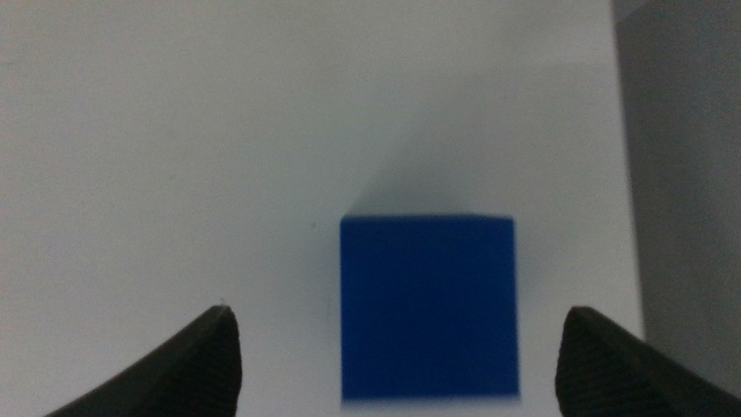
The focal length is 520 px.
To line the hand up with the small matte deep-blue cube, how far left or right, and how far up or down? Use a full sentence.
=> The end effector points straight at the small matte deep-blue cube after shifting 0.4 in right and 0.3 in up.
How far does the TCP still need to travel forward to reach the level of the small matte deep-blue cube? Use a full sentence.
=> For the fingertips to be even with the small matte deep-blue cube, the arm must advance 1.1 in.
